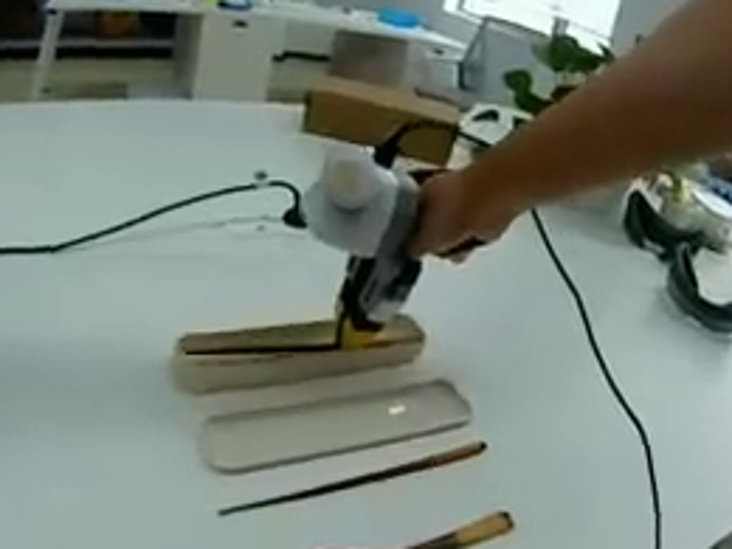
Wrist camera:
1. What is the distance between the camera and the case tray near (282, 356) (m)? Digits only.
0.520
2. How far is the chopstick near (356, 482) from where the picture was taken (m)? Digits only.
0.431
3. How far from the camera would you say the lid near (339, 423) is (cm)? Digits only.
48.0
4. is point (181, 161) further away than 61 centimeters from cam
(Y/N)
Y
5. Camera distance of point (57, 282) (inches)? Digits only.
22.1
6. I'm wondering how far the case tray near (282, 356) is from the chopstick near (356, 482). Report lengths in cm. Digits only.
14.0
